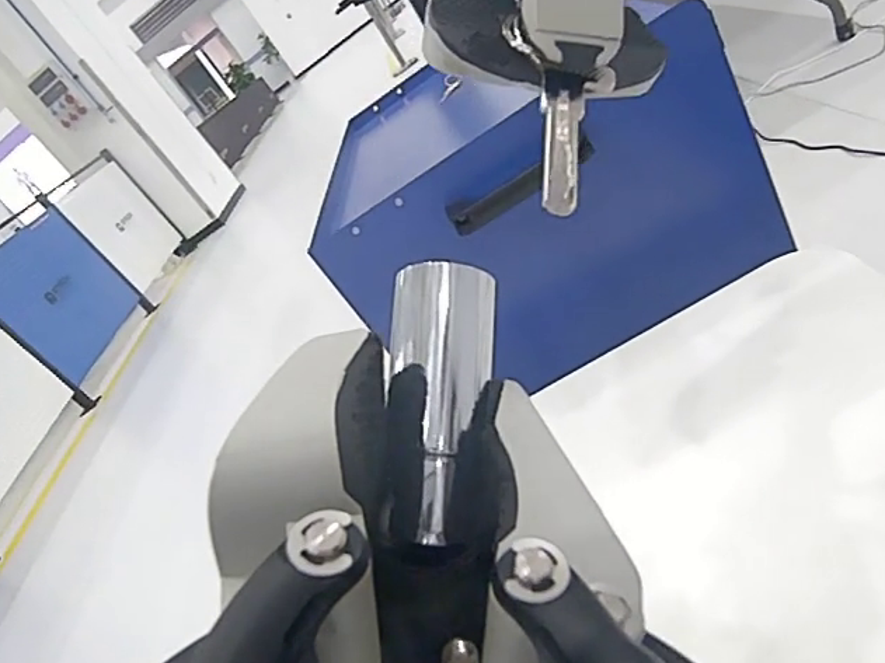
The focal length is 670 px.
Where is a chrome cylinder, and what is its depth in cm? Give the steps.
Position in the image: (446, 303)
Endpoints: (432, 544), (444, 263)
Size in the image = sqrt((444 - 432)^2 + (544 - 263)^2) = 281 px
True size ≈ 4.7 cm
Depth = focal length * true size / size in the image = 670 * 4.7 / 281 = 11.2 cm
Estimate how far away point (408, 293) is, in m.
0.118
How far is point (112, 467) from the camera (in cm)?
320.1
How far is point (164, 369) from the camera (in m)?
3.913
